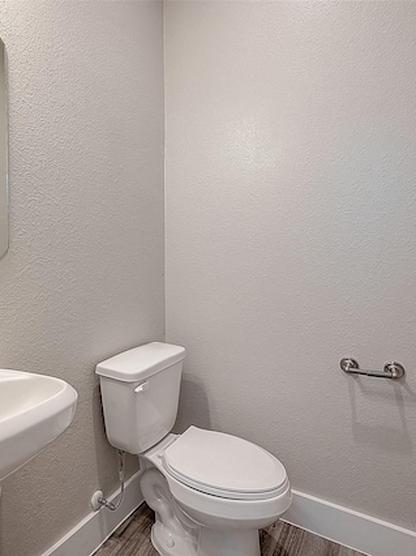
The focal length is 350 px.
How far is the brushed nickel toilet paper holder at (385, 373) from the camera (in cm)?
130.2
